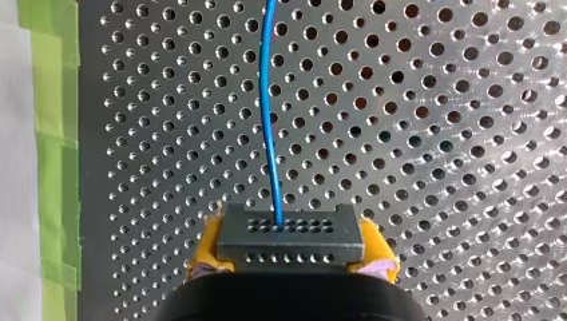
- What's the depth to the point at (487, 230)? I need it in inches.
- 11.2 inches
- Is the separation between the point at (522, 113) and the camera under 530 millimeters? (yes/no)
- Yes
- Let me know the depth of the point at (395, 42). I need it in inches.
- 10.1 inches
